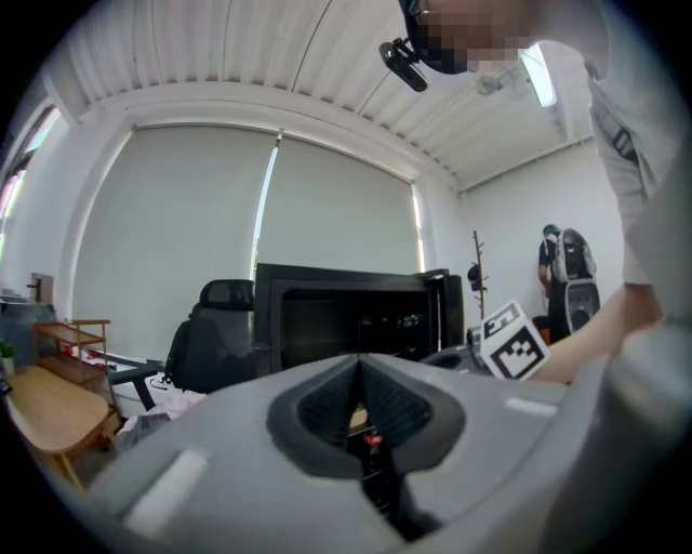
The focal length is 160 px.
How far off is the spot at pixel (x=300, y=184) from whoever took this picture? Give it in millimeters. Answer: 1384 mm
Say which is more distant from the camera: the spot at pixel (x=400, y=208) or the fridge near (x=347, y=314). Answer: the spot at pixel (x=400, y=208)
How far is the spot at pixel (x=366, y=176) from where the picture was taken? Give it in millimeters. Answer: 1779 mm
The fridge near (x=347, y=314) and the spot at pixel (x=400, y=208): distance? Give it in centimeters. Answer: 183.0 cm
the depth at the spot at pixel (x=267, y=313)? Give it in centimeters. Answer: 22.4 cm
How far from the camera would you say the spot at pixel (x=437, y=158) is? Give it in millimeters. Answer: 2046 mm
